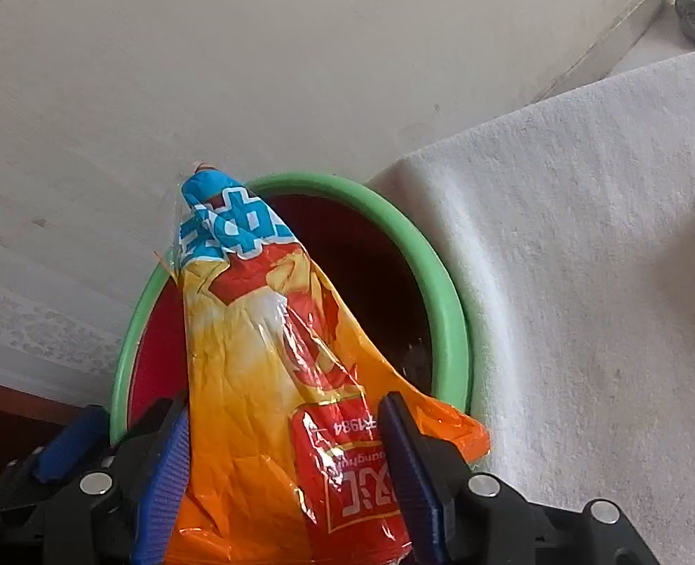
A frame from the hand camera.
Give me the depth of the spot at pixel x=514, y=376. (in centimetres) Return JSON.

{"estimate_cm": 19}

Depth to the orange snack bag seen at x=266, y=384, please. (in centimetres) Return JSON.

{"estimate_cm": 11}

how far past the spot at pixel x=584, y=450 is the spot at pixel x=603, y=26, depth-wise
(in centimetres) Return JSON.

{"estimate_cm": 46}

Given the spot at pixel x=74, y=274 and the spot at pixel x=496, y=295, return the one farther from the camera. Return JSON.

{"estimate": "spot at pixel x=74, y=274"}

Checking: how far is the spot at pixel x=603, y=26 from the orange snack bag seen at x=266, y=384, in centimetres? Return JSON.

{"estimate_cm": 92}

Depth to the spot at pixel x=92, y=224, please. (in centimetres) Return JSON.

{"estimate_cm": 38}

